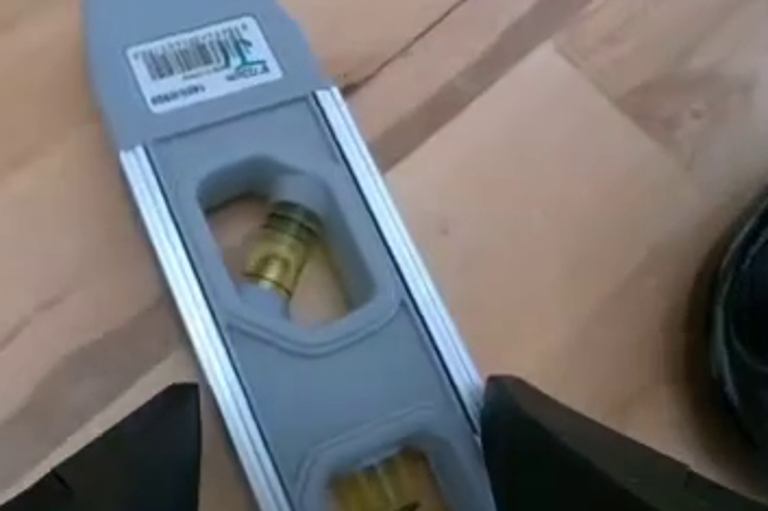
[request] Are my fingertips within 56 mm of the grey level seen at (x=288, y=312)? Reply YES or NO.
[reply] YES
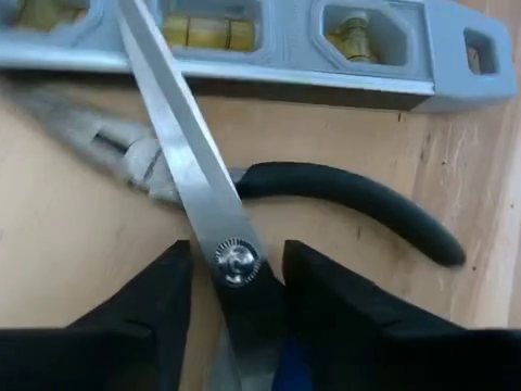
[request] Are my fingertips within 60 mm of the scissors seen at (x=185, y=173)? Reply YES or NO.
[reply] YES
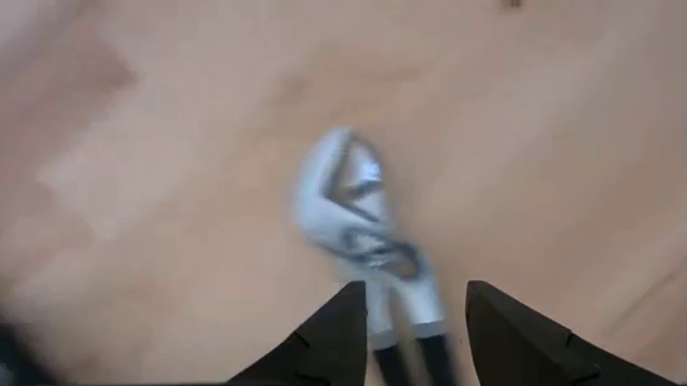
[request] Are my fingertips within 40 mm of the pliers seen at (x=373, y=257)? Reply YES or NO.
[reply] NO
